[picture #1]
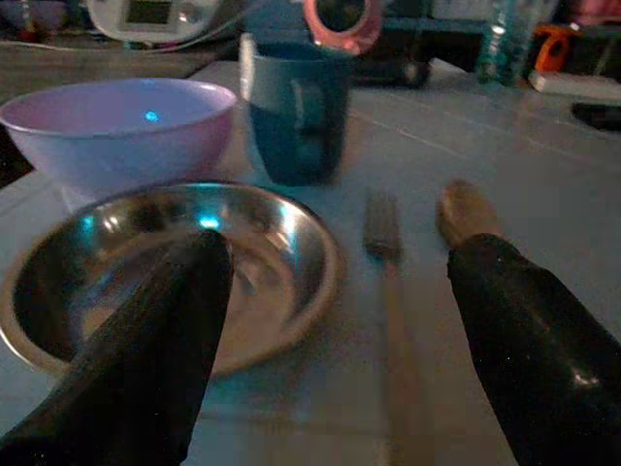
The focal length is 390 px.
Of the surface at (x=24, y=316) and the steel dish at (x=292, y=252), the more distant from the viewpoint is the steel dish at (x=292, y=252).
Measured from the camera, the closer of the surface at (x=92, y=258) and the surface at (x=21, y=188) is the surface at (x=92, y=258).
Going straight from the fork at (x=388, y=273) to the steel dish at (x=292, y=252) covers five centimetres.
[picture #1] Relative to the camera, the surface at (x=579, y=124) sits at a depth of forty-four centimetres.
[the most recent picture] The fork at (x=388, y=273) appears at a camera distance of twenty centimetres.
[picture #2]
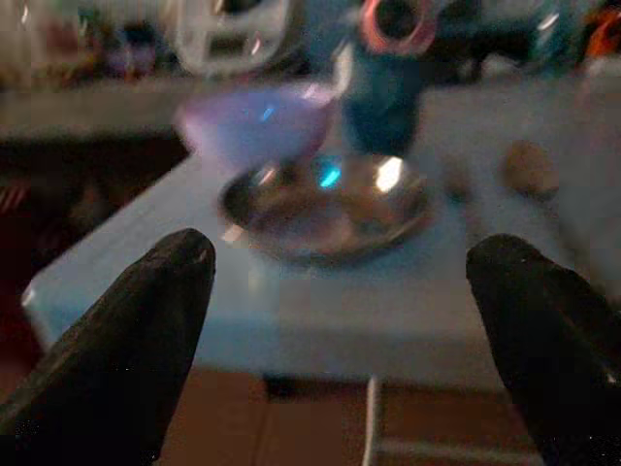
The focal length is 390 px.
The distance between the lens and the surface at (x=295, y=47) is ninety-one centimetres.
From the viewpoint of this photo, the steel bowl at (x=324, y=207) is twenty-six centimetres away.
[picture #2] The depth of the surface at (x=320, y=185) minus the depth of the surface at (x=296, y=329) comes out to ten centimetres.
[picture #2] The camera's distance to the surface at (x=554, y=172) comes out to twenty-eight centimetres.
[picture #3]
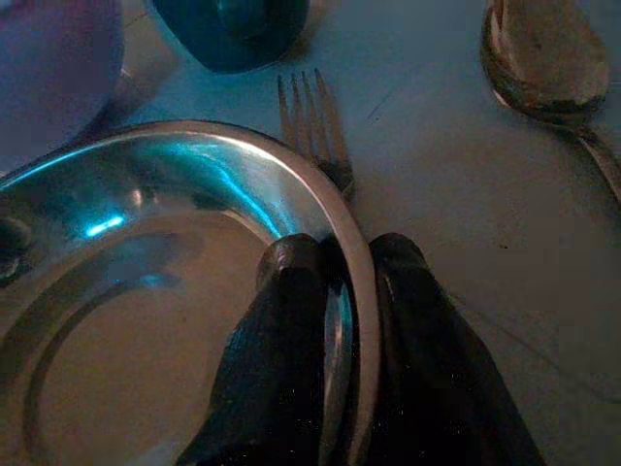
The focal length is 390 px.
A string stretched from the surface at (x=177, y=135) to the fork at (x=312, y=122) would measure five centimetres.
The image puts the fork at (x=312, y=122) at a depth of fifteen centimetres.
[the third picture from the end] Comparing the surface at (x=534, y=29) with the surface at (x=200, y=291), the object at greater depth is the surface at (x=534, y=29).
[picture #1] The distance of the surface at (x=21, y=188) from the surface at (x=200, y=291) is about twenty-six centimetres.
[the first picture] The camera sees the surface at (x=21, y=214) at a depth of twenty-four centimetres.
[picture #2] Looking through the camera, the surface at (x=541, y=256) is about eight centimetres away.
